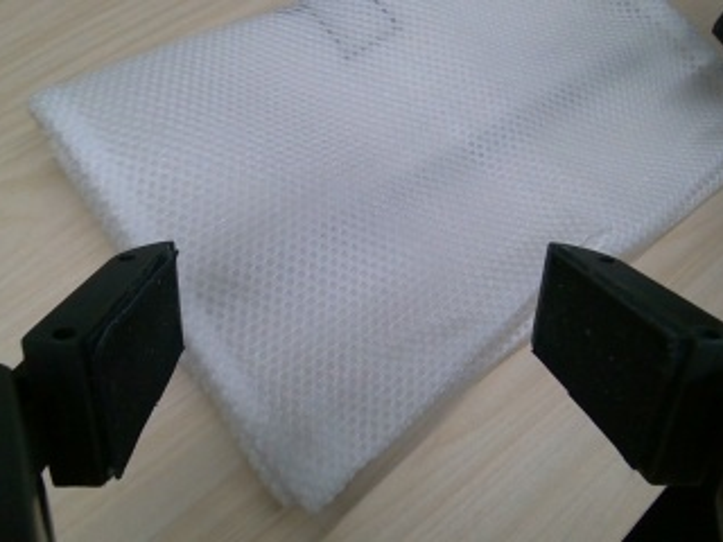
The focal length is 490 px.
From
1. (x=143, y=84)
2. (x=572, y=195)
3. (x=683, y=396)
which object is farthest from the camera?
(x=572, y=195)

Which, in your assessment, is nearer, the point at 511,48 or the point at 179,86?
the point at 179,86

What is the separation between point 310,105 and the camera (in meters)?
0.228

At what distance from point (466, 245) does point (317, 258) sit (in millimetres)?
67

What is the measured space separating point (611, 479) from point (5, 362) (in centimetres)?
23.1

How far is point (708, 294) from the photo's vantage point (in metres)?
0.233

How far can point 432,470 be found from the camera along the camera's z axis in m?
0.183

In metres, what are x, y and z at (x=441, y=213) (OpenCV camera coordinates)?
(0.036, -0.026, 0.223)

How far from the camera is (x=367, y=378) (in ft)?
0.610

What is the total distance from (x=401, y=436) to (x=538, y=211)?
0.122 m

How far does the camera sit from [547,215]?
0.760 feet

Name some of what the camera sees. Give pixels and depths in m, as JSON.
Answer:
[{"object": "cloth", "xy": [392, 213], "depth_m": 0.219}]

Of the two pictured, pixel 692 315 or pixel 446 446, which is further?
pixel 446 446

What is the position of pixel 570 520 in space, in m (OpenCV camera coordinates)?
(0.077, 0.092, 0.185)

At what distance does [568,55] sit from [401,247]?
0.511ft

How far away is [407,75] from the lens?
9.81 inches

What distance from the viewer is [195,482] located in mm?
167

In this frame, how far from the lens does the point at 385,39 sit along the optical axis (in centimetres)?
25.1
